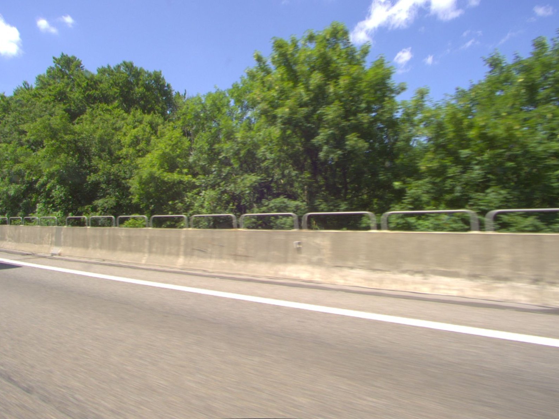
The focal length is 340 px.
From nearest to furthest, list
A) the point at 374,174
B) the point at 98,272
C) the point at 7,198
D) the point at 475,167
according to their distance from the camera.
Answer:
the point at 98,272 < the point at 475,167 < the point at 374,174 < the point at 7,198

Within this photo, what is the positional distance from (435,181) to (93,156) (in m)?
23.4

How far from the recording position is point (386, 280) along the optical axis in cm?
720

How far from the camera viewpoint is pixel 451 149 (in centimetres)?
1105

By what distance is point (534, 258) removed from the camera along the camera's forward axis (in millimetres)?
6138

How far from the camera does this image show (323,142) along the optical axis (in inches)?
485

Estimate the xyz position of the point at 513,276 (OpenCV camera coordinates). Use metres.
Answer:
(4.09, 1.12, 6.24)

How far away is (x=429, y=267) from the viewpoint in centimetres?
689

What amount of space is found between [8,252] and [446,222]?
17.9m

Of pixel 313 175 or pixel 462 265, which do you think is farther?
pixel 313 175

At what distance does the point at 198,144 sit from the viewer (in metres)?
24.8

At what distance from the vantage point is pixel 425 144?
15671mm

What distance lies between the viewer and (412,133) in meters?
12.6

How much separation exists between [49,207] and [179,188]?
16215mm

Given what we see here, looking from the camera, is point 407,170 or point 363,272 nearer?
point 363,272

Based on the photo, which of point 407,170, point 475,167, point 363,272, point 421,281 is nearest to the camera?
point 421,281

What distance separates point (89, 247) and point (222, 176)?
7574mm

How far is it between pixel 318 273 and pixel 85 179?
2368 cm

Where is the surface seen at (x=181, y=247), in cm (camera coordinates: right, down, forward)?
(-298, 110, 1027)

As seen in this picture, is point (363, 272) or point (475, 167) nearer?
point (363, 272)

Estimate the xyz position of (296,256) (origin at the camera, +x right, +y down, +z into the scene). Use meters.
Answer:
(0.41, 1.09, 8.30)

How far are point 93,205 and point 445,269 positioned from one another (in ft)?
76.1

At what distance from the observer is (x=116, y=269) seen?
10038 mm
